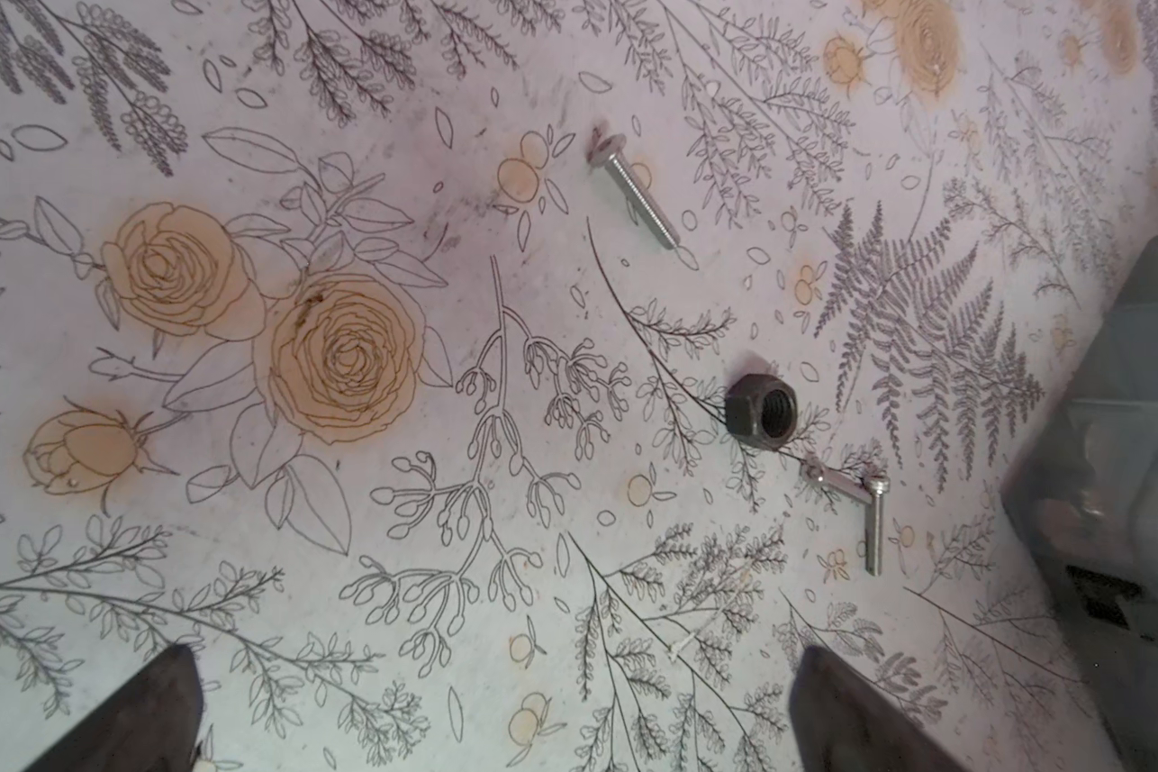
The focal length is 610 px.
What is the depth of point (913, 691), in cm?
23.8
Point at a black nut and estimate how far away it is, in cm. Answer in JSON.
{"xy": [761, 409], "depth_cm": 19.0}
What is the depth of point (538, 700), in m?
0.169
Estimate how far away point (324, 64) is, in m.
0.147
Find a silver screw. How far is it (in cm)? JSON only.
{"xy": [605, 158], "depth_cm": 17.3}
